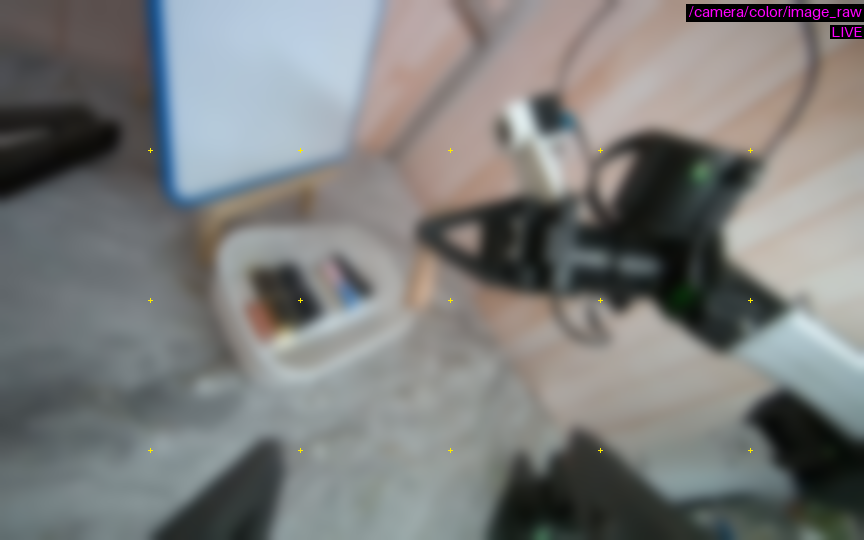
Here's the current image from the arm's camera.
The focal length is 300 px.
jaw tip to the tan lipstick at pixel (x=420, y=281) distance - 14.0 cm
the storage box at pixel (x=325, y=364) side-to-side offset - 9.7 cm left
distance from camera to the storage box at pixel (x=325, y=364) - 29.7 cm
